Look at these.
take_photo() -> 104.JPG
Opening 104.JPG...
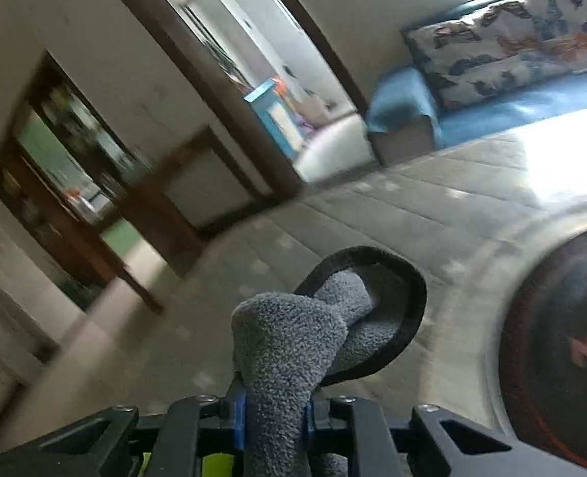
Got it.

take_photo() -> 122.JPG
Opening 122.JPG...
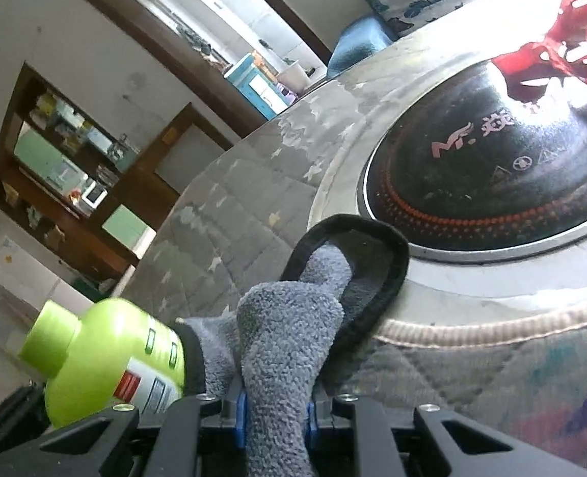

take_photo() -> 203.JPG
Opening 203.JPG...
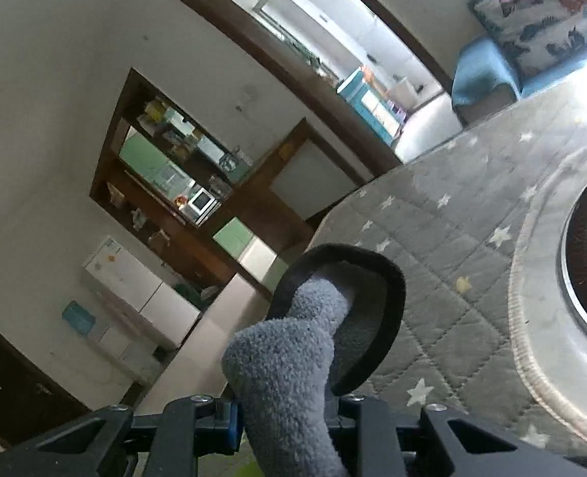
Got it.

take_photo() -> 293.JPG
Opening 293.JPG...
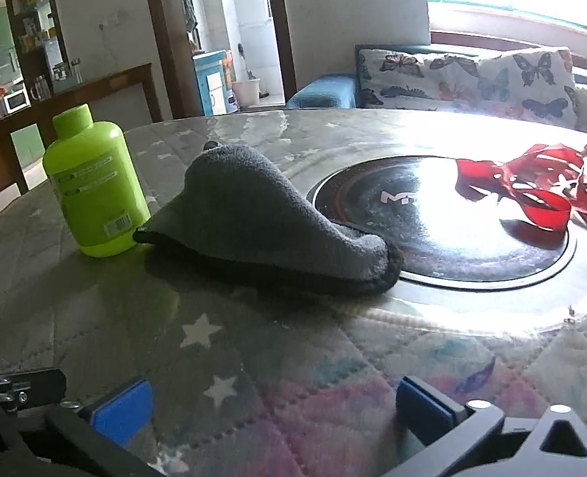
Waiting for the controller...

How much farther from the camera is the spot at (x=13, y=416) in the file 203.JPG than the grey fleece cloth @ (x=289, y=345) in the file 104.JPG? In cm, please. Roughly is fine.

268 centimeters

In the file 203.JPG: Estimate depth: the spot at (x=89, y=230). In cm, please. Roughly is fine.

394 centimeters

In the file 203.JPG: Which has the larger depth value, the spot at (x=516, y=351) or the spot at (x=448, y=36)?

The spot at (x=448, y=36)

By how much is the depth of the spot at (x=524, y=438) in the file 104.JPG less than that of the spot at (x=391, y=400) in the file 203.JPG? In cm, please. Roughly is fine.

9 centimeters

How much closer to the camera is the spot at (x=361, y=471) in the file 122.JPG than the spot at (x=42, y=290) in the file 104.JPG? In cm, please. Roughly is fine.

314 centimeters

